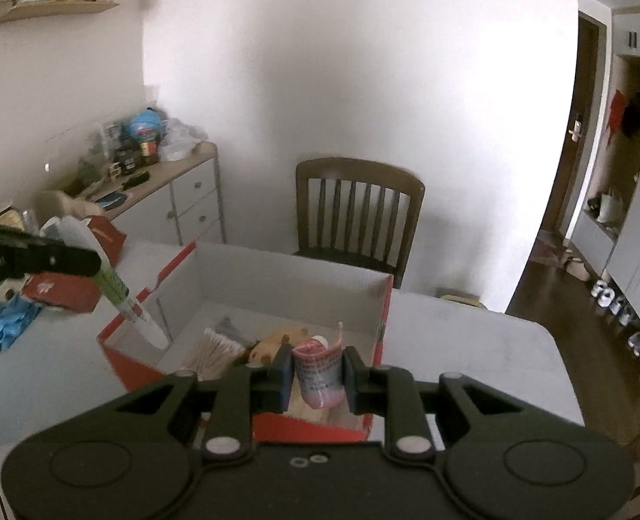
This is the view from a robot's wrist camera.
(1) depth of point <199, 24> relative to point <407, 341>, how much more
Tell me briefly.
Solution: 18.8 inches.
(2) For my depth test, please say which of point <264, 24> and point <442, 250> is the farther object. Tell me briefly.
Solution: Point <442, 250> sits farther back.
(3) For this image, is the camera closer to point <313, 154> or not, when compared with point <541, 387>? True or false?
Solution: False
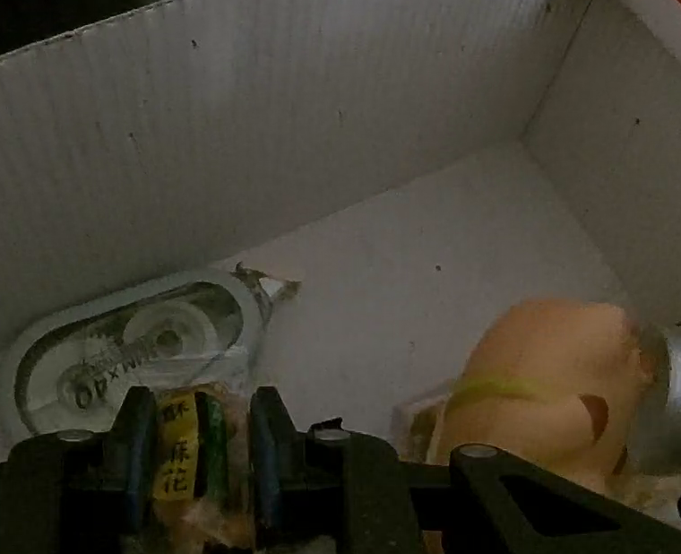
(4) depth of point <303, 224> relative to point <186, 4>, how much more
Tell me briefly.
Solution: 4.1 inches.
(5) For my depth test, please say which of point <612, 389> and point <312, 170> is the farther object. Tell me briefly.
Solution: Point <312, 170> sits farther back.
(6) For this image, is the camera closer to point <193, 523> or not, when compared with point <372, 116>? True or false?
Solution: True
